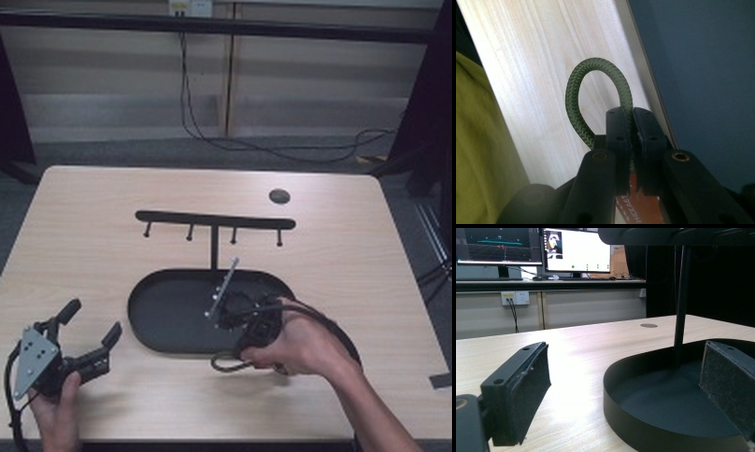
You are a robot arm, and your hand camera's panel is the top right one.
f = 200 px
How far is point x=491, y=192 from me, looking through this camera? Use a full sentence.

In camera coordinates, point x=491, y=192 has a depth of 22.4 centimeters.

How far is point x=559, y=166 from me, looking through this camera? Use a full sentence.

In camera coordinates, point x=559, y=166 has a depth of 18.0 centimeters.

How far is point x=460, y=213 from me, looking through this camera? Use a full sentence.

In camera coordinates, point x=460, y=213 has a depth of 22.2 centimeters.

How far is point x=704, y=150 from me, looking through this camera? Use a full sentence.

In camera coordinates, point x=704, y=150 has a depth of 16.3 centimeters.

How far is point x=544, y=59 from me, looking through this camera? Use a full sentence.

In camera coordinates, point x=544, y=59 has a depth of 17.0 centimeters.

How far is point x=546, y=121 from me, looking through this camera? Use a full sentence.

In camera coordinates, point x=546, y=121 has a depth of 17.6 centimeters.

